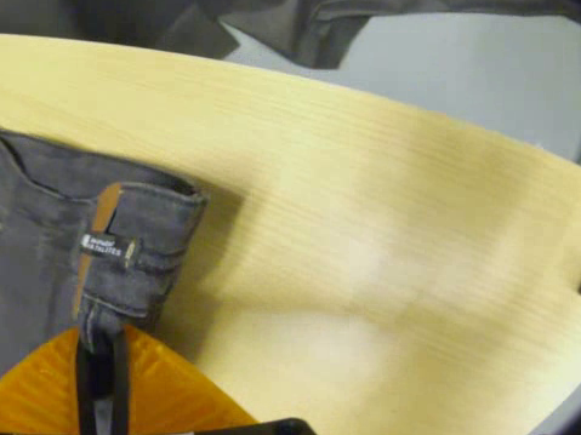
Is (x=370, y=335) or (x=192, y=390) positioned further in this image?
(x=370, y=335)

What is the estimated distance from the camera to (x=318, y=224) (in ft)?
0.678

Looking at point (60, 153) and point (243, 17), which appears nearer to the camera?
point (60, 153)

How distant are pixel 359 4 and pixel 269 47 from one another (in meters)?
0.270

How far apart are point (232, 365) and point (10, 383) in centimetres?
15.0

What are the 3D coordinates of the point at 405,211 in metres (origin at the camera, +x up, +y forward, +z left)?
(0.002, 0.195, -0.060)

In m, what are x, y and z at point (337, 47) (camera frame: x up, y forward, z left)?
(0.412, 0.828, -0.141)

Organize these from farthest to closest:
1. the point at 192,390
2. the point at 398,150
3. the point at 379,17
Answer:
the point at 379,17 → the point at 398,150 → the point at 192,390

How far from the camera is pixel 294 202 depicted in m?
0.209

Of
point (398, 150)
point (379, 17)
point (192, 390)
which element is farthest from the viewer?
point (379, 17)

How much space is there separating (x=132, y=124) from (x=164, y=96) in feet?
0.104

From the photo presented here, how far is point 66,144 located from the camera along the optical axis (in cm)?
25.5

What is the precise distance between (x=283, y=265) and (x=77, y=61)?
0.769 feet

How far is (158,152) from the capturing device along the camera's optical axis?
0.231 m

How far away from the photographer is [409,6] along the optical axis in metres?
0.767

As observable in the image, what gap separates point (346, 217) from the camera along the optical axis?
20.3cm

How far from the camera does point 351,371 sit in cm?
20.1

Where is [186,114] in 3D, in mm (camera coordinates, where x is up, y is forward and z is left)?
(71, 226, 61)

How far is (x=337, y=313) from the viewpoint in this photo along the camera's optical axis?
0.670 feet

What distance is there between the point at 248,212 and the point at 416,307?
11.0cm

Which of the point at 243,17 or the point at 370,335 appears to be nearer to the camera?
the point at 370,335

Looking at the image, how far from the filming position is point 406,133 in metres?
0.193

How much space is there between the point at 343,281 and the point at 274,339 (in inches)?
2.04
